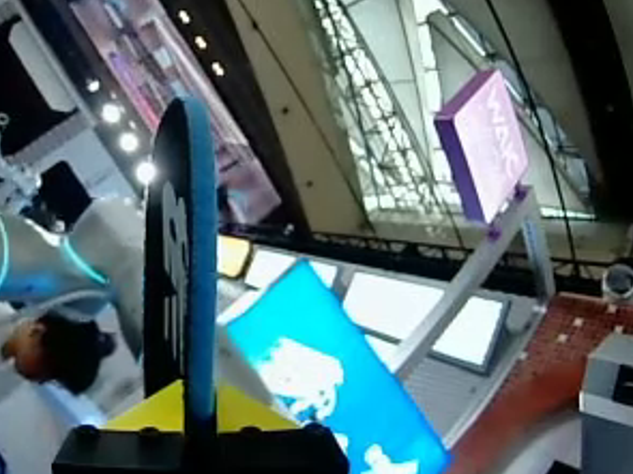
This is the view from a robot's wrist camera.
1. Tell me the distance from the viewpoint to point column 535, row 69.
381.0 centimetres.
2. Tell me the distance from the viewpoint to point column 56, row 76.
503.2 centimetres.
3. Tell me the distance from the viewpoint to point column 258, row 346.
138.1 centimetres.
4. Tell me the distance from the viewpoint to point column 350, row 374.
147.9 centimetres.
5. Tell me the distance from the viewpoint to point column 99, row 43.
524.7 centimetres.
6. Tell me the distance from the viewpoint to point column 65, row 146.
520.5 centimetres.
